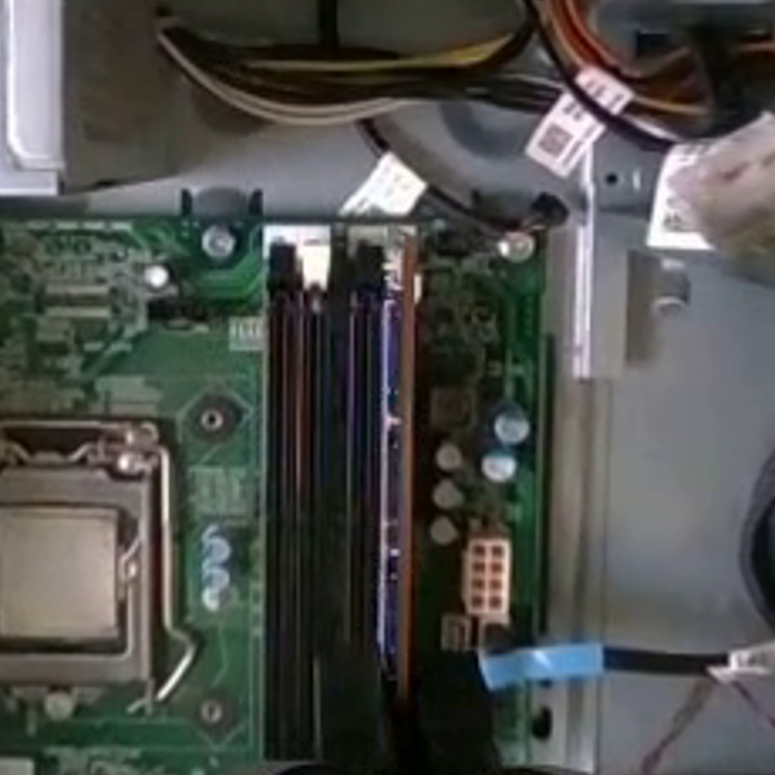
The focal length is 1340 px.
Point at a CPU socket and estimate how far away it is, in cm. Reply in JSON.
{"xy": [62, 497], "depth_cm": 32.6}
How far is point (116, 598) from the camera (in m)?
0.33
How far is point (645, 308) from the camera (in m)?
0.34
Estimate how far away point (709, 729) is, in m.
0.35
